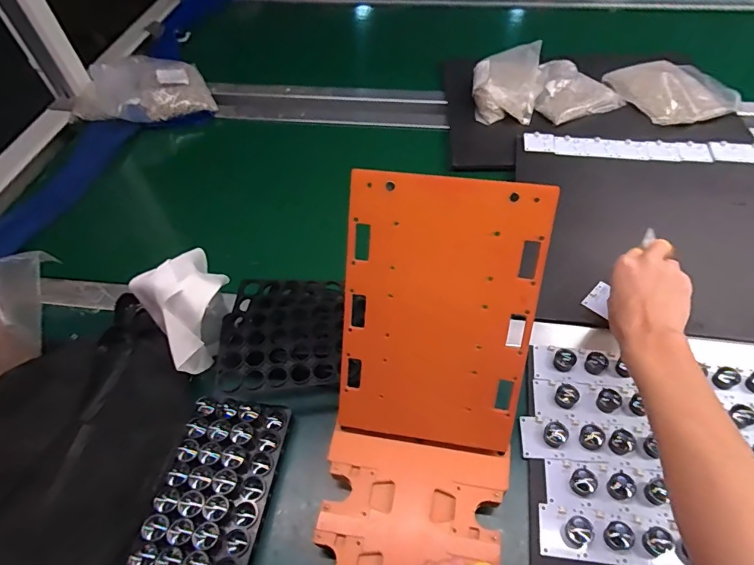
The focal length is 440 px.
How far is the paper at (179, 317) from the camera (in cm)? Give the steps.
Endpoints: (152, 269), (210, 367)
True size ≈ 12.5 cm
Size in pixels = sqrt((210 - 152)^2 + (367 - 269)^2) = 114 px
Distance from the camera = focal length * true size / size in pixels = 440 * 12.5 / 114 = 48.2 cm
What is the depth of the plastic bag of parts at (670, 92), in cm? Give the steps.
Endpoints: (616, 92), (738, 92)
True size ≈ 21.2 cm
Size in pixels = 738 - 616 = 122 px
Distance from the camera = focal length * true size / size in pixels = 440 * 21.2 / 122 = 76.5 cm
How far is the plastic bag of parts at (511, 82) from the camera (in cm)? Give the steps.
Endpoints: (525, 43), (525, 125)
True size ≈ 14.4 cm
Size in pixels = 125 - 43 = 82 px
Distance from the camera = focal length * true size / size in pixels = 440 * 14.4 / 82 = 77.3 cm
